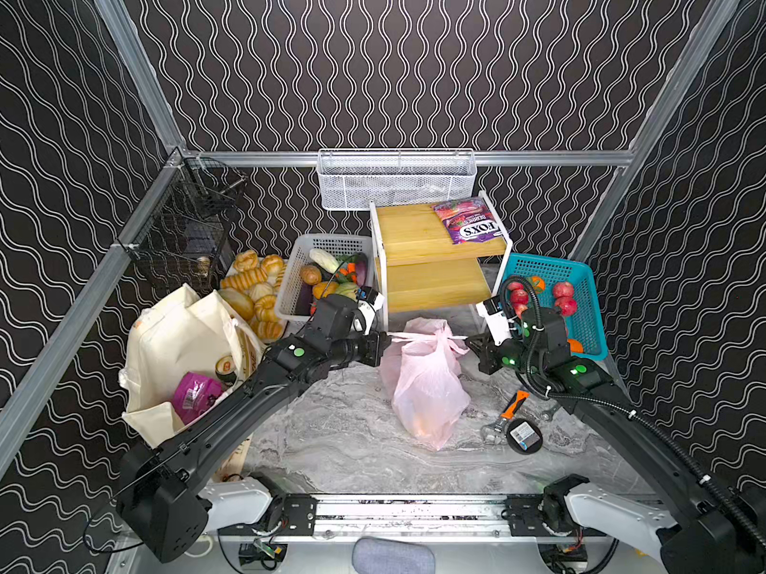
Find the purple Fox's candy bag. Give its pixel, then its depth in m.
(467, 221), 0.818 m
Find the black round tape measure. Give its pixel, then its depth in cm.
(524, 437), 84.6 cm
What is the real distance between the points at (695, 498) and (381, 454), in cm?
58.0
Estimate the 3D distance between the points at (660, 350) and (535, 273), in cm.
39.5
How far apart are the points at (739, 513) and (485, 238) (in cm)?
58.3
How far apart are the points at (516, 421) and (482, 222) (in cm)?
48.9
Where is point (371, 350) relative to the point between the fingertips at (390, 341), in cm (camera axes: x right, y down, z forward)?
-3.8, 0.6, -9.8
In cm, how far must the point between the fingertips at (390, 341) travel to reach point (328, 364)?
21.9
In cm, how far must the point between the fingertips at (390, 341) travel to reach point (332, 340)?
21.9
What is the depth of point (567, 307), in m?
1.06
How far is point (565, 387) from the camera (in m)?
0.55
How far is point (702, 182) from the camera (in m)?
0.75
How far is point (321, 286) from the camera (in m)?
1.10
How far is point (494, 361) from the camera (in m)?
0.70
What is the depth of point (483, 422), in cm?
89.3
